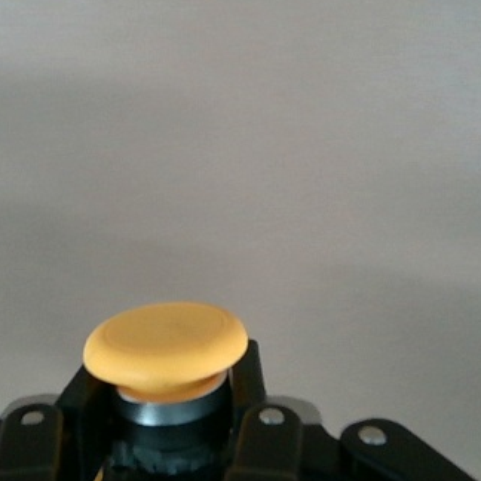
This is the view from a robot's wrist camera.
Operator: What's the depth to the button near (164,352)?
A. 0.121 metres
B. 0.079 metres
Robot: A
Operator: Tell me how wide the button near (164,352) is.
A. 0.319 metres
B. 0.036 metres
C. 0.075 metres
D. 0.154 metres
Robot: B
